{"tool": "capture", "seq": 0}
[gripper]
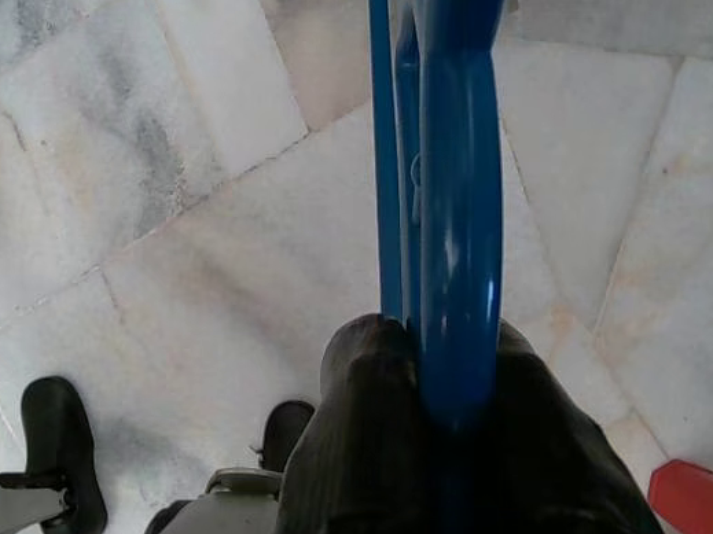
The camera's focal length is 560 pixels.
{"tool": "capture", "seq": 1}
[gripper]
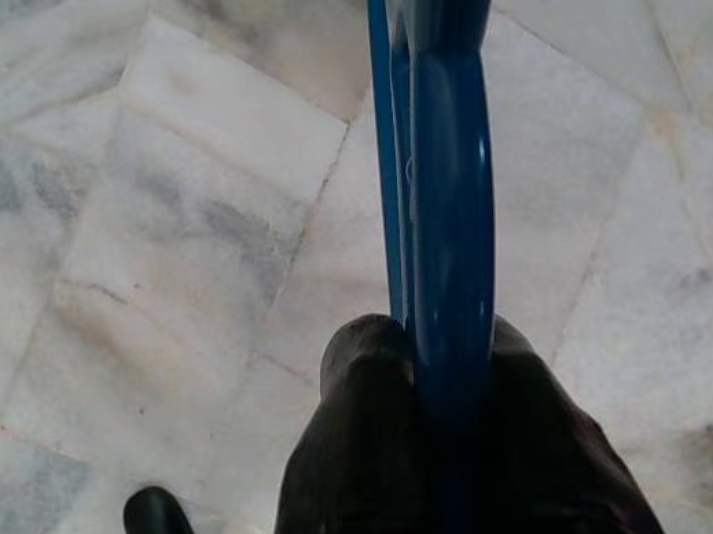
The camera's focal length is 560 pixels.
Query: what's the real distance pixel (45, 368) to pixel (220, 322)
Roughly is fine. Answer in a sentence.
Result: It's about 0.24 m.
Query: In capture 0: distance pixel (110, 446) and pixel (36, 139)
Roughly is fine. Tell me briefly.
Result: 0.39 m
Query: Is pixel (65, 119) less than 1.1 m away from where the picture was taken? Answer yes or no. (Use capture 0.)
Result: Yes
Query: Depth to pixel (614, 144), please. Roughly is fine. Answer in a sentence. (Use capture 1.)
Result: That's 0.68 m.
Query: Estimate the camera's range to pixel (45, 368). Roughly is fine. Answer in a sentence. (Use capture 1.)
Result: It's roughly 0.68 m from the lens.
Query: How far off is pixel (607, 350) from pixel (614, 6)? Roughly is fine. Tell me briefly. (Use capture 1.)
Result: 0.43 m or so.
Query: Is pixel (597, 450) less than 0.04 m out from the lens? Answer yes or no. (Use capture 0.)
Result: No
